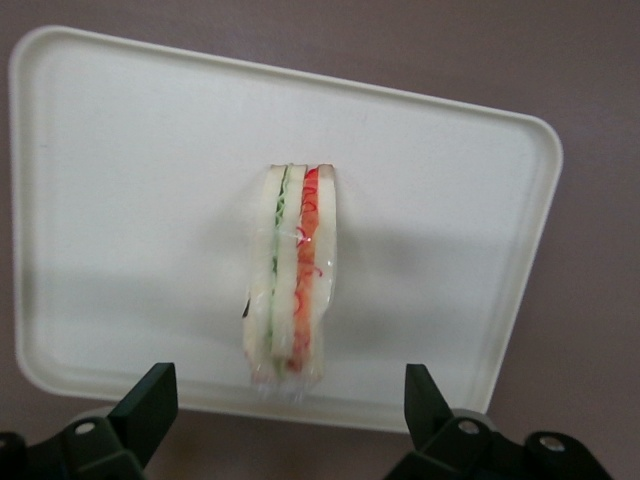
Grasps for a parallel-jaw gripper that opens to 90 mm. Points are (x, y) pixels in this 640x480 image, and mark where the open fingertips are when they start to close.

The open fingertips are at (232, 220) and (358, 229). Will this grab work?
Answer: Yes

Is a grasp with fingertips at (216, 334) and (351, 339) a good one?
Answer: Yes

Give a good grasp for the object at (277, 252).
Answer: [[232, 266], [348, 275]]

